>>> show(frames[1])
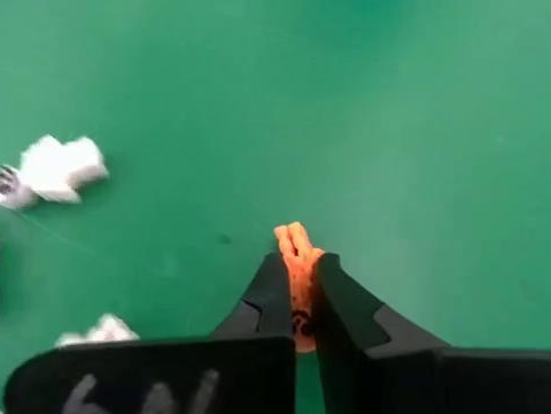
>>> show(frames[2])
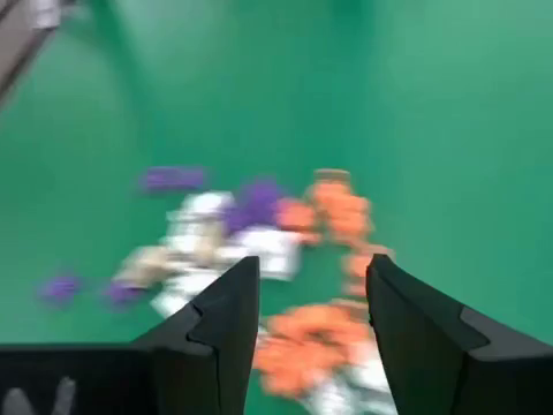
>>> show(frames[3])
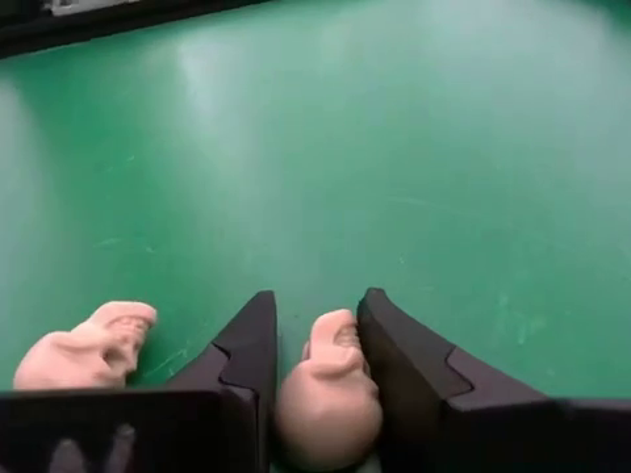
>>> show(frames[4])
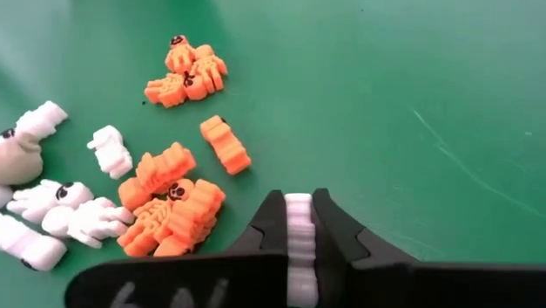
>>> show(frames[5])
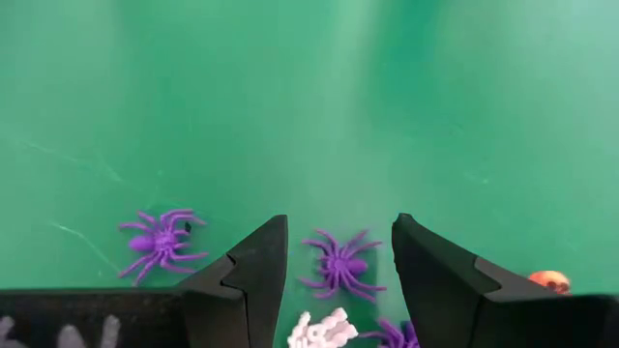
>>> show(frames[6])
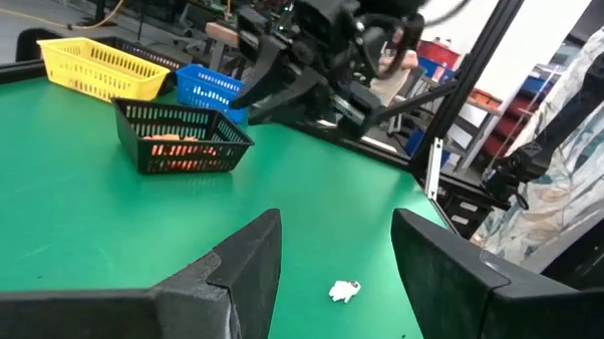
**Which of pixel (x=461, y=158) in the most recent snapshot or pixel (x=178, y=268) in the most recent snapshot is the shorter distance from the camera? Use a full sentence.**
The nearer to the camera, of pixel (x=461, y=158) in the most recent snapshot and pixel (x=178, y=268) in the most recent snapshot, is pixel (x=178, y=268) in the most recent snapshot.

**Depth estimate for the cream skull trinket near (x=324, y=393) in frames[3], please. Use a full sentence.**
From the lens, the cream skull trinket near (x=324, y=393) in frames[3] is about 80 mm away.

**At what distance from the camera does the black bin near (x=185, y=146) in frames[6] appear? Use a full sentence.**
The distance between the lens and the black bin near (x=185, y=146) in frames[6] is 407 mm.

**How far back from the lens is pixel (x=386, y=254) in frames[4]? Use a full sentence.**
The camera is separated from pixel (x=386, y=254) in frames[4] by 62 mm.

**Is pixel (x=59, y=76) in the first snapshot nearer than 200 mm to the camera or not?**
yes

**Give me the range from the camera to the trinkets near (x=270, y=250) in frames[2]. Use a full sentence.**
From the lens, the trinkets near (x=270, y=250) in frames[2] is about 245 mm away.

